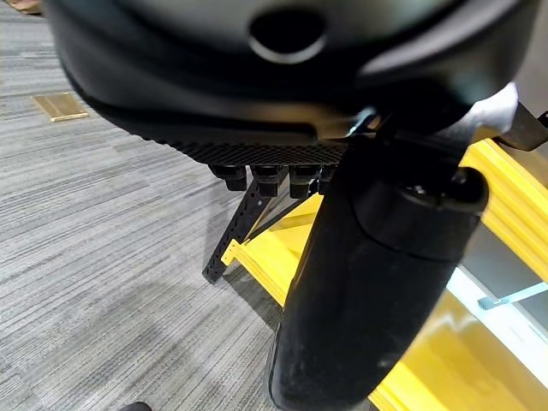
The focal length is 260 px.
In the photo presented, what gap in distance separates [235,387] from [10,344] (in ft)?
1.35

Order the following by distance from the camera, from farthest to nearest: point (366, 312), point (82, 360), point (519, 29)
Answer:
point (82, 360) > point (366, 312) > point (519, 29)

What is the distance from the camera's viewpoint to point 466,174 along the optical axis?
0.210 feet

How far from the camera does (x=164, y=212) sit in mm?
712

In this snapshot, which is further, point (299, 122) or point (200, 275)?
point (200, 275)

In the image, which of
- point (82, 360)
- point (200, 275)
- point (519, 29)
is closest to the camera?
point (519, 29)

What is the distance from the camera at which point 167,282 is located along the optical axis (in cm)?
61.0

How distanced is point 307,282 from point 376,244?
0.02m

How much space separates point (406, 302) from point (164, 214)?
73.8 centimetres

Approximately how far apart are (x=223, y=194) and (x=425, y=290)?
824 mm

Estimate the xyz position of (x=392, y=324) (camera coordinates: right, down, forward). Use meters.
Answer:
(0.030, 0.029, 0.070)

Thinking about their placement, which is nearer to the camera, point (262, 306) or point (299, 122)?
point (299, 122)

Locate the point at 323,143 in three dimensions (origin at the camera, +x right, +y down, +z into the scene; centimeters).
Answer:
(1.1, -2.2, 7.3)

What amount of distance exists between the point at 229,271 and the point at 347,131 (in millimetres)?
681

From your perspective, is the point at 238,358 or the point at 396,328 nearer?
the point at 396,328

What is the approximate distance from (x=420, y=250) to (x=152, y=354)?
23.95 inches

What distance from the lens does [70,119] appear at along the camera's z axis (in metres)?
0.74

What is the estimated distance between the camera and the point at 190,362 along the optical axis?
545mm

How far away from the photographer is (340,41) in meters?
0.04

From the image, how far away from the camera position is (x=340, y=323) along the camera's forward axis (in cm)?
7.3

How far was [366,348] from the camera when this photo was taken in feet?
0.24

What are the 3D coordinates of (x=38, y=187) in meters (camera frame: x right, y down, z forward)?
(-0.570, -0.073, 0.597)

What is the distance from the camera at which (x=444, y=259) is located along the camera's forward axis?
2.41 inches
